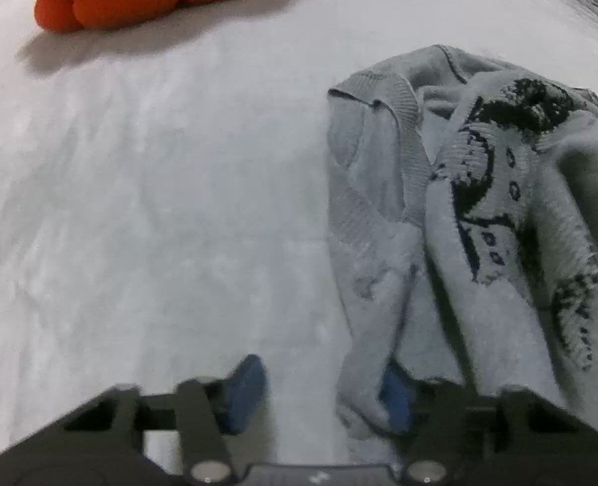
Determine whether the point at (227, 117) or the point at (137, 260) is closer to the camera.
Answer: The point at (137, 260)
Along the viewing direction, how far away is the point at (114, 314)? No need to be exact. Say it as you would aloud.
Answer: Sixteen centimetres
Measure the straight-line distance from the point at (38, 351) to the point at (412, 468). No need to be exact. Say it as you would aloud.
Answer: Eighteen centimetres
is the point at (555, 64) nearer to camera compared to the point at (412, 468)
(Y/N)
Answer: N
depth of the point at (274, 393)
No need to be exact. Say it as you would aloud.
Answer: Fourteen centimetres
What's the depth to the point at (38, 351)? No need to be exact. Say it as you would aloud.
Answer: Fifteen centimetres
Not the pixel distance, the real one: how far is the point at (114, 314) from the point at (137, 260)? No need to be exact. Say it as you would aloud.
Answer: Three centimetres
